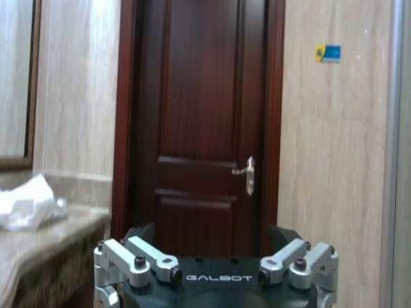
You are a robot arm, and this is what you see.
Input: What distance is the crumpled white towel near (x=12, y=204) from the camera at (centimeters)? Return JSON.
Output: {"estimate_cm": 79.3}
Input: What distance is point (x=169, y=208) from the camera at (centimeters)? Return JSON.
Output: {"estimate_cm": 123.8}
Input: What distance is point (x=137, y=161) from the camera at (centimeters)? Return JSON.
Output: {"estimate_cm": 123.7}
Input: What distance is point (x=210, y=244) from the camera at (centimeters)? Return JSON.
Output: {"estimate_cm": 123.7}
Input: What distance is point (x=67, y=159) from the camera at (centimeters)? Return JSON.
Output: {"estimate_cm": 115.6}
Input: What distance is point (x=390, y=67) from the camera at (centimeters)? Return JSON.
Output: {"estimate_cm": 116.5}
